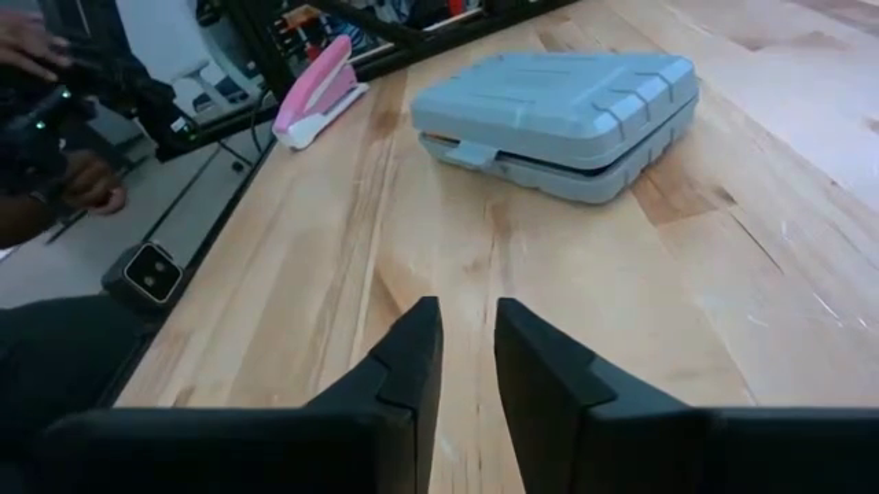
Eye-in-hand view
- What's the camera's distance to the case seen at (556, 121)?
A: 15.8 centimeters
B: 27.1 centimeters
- B
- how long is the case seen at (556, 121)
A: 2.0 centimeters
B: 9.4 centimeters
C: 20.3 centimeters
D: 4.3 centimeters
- C
